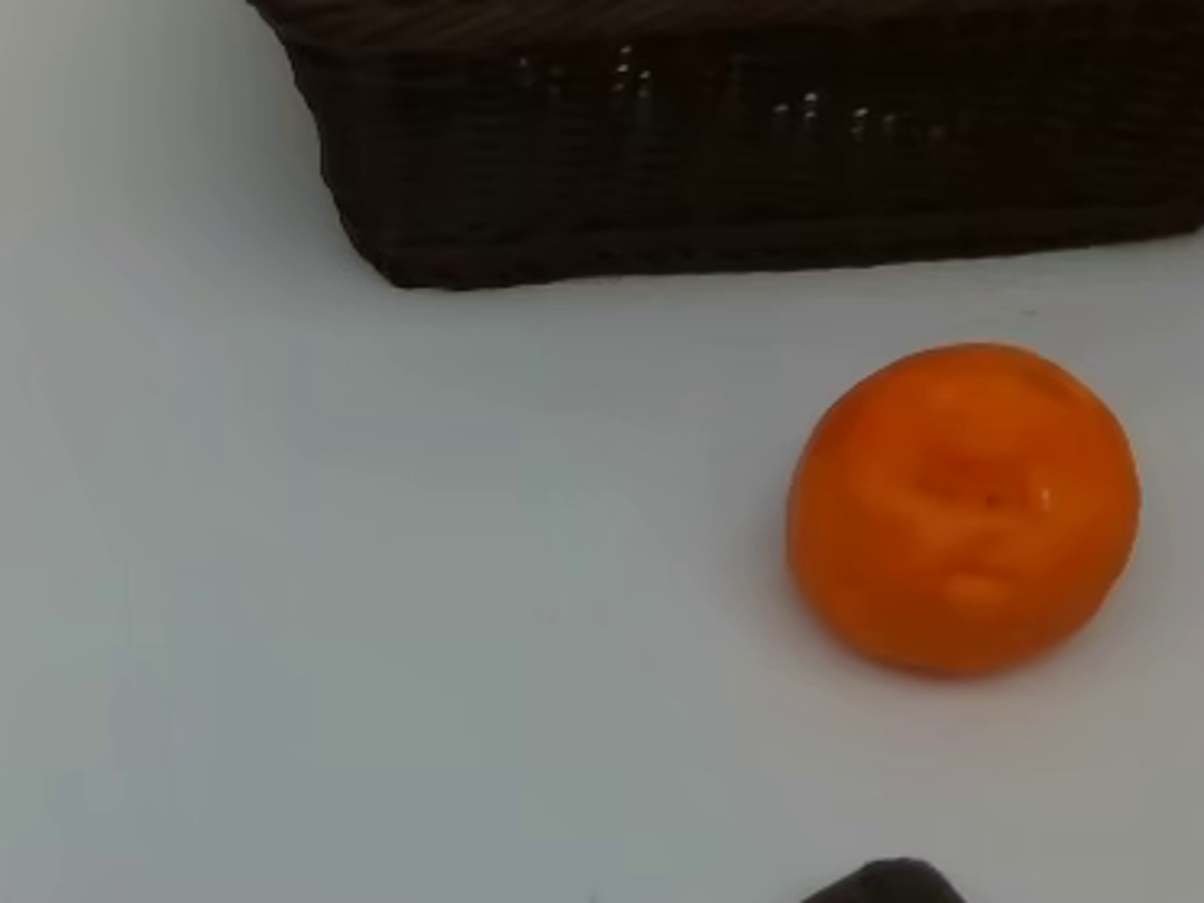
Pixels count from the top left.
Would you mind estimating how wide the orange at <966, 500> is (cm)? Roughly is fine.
7 centimeters
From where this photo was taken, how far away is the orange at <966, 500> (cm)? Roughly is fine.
42 centimeters
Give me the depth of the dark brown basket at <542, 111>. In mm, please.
464 millimeters
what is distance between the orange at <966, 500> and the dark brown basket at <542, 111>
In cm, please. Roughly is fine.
14 centimeters
